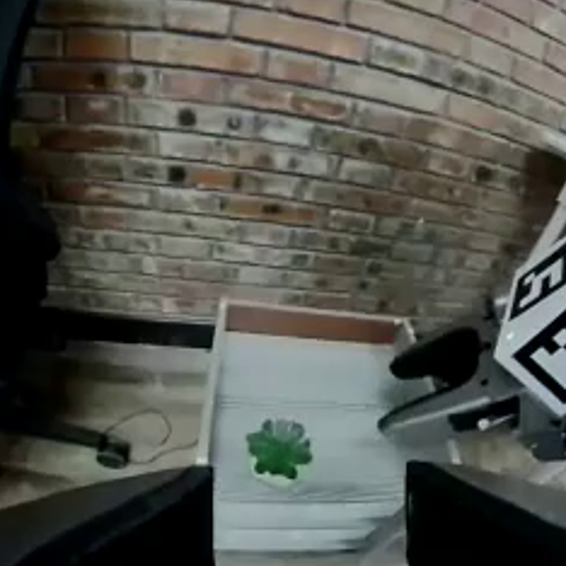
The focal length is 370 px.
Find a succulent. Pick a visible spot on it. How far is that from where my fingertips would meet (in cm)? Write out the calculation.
Where the fingertips would meet: at (341, 452), depth ≈ 11.0 cm
Succulent: at (281, 451), depth ≈ 38.8 cm
Ahead = object depth - fingertip depth = 38.8 - 11.0 = 27.8 cm
Right of the fingertips ≈ -4.6 cm
Down from the fingertips ≈ 13.4 cm
Straight-line distance = √(ahead² + right² + down²) = √(27.8² + (-4.6)² + 13.4²) = 31.2 cm
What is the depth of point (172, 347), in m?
0.97
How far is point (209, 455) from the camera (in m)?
0.41
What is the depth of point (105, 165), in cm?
65.6
